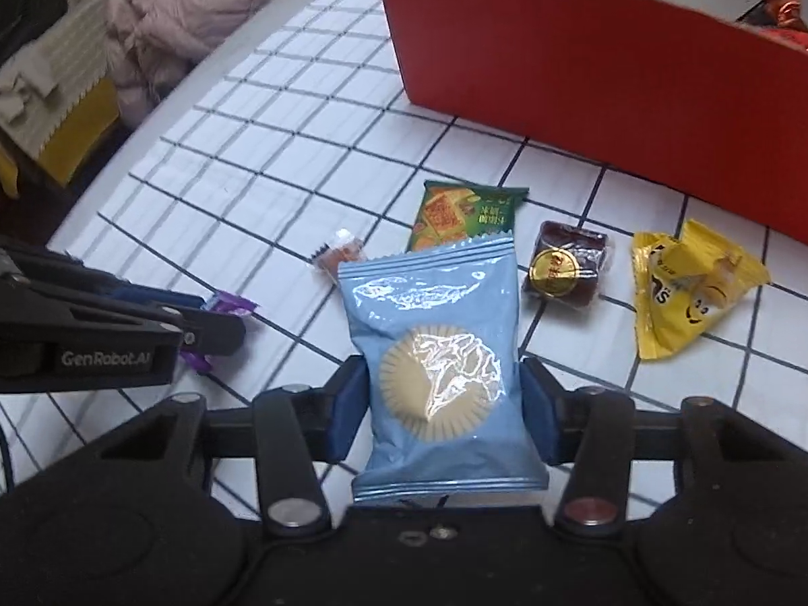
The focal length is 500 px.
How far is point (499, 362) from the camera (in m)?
0.134
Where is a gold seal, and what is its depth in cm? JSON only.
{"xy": [563, 267], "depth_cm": 19.8}
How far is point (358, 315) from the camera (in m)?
0.145
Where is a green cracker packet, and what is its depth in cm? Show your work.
Pixel: (466, 212)
Opposite edges: (417, 215), (514, 220)
Span in the image = √((514 - 417)² + (220 - 215)²) = 97 px
Physical span ≈ 4.7 cm
Distance = focal length · physical span / span in the image = 500 · 4.7 / 97 = 24.2 cm
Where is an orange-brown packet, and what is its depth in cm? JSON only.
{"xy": [792, 20], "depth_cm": 22.7}
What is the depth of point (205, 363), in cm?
21.5
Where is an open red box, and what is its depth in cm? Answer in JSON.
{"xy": [658, 95], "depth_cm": 19.9}
